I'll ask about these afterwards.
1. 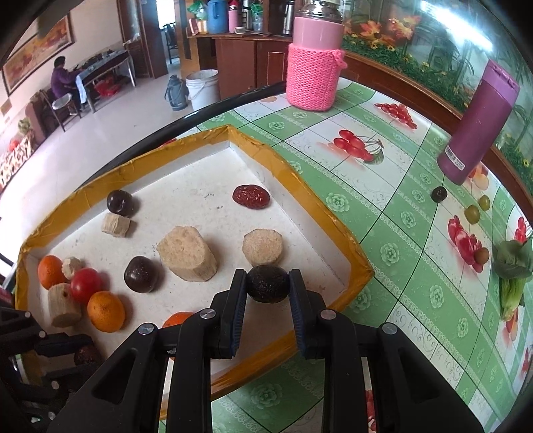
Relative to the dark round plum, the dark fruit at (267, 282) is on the right in the image.
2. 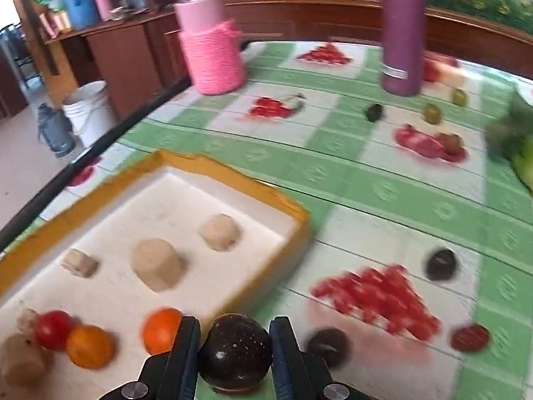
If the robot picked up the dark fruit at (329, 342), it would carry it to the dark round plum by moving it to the left in the frame.
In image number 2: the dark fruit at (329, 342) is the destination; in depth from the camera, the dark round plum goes farther
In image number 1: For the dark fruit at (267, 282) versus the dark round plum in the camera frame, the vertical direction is down.
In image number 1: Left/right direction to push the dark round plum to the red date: right.
